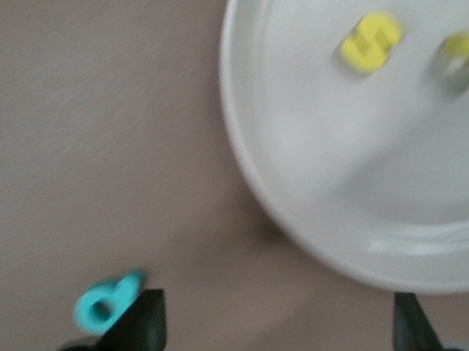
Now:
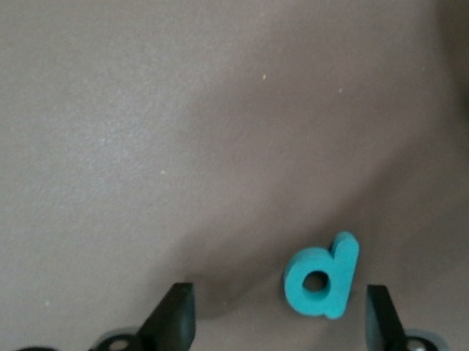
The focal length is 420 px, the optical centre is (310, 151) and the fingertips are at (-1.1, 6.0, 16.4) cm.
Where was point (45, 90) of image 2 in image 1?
out of view
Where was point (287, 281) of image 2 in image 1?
[75, 309]
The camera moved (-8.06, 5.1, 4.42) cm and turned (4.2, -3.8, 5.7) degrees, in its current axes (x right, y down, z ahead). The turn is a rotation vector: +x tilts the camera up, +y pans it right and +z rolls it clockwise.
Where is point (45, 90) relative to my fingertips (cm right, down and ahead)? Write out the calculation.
Same point in image 1: out of view, so can't triangulate
Depth by eye ≈ 14.9 cm
Right of the camera = (x − centre x) × depth / focal length = (45 − 310) × 14.9 / 420 = -9.4 cm
Down from the camera = (y − centre y) × depth / focal length = (90 − 151) × 14.9 / 420 = -2.2 cm
Offset = (right, down, depth) − fingertips = (-9.4, -2.2, 14.9) − (-1.1, 6.0, 16.4) = (-8.3, -8.2, -1.5) cm
Is that point where the fingertips would close? no
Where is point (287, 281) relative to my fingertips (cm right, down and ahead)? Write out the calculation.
Same point in image 1: (75, 309)
Lens distortion: small
Corrected for the turn = (75, 309) rotated by (-4.2, 3.8, -5.7) degrees = (122, 361)
Shift in x = 122 − 287 = -165 px
Pixels from centre = 122 − 310 = -188 px
Depth = (focal length × move right − pixels from centre × move ahead) / shift = (420 × (-8.06) − (-188) × 4.42) / (-165) = (-3385.2 − (-830.96)) / (-165) = -2554.24 / (-165) = 15.5 cm
Right of the camera = (x − centre x) × depth / focal length = (287 − 310) × 15.5 / 420 = -0.8 cm
Down from the camera = (y − centre y) × depth / focal length = (281 − 151) × 15.5 / 420 = 4.8 cm
Offset = (right, down, depth) − fingertips = (-0.8, 4.8, 15.5) − (-1.1, 6.0, 16.4) = (0.3, -1.2, -0.9) cm
Is that point where the fingertips would close? maybe
